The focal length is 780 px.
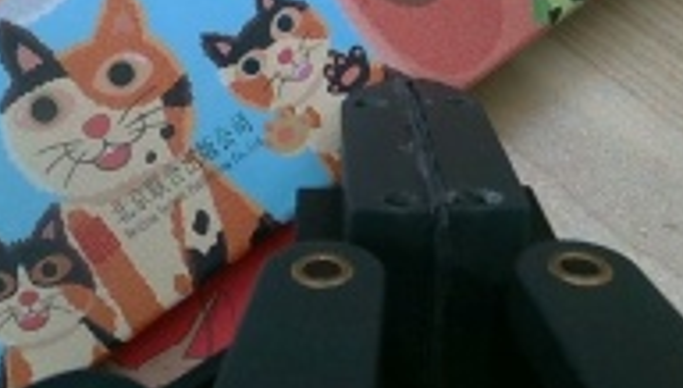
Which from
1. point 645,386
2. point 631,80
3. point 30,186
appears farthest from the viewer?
point 631,80

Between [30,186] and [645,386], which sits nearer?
[645,386]

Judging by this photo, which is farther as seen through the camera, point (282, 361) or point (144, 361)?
point (144, 361)

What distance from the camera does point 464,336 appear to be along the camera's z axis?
76mm

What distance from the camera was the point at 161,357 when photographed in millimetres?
97

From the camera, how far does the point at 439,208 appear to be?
0.072 meters

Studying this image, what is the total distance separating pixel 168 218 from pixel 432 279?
0.112ft

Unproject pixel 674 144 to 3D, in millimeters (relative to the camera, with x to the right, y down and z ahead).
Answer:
(51, -8, 118)

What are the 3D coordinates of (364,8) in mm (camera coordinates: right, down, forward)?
(3, -23, 93)

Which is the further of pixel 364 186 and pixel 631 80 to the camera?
pixel 631 80

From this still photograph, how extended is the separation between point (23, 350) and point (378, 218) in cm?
4.7

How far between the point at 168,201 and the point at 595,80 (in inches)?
2.82

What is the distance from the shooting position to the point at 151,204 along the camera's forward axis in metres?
0.091

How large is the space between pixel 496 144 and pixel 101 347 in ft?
0.167

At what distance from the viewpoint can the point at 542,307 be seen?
64 millimetres

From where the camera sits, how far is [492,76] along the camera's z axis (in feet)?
0.417

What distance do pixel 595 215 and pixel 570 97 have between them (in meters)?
0.019

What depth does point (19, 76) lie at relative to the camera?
8.7cm

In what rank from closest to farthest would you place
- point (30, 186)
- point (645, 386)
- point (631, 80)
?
point (645, 386), point (30, 186), point (631, 80)

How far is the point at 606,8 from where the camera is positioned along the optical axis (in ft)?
0.415

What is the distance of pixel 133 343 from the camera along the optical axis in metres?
0.097

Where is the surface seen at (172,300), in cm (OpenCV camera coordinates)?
(-2.0, 1.2, 9.3)

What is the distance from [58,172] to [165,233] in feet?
0.046
